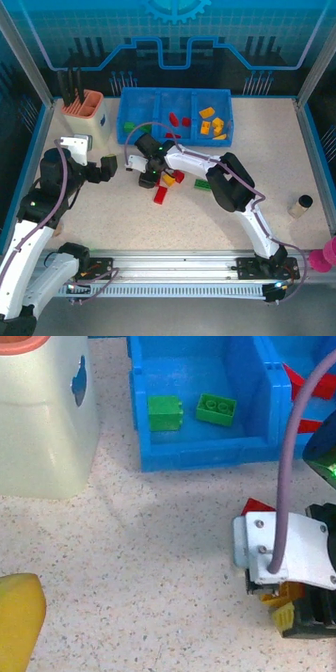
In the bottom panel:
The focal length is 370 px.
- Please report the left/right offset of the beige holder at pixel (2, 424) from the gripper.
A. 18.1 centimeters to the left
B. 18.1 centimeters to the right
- A.
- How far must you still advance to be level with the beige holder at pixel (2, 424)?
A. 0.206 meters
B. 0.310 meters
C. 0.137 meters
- A.
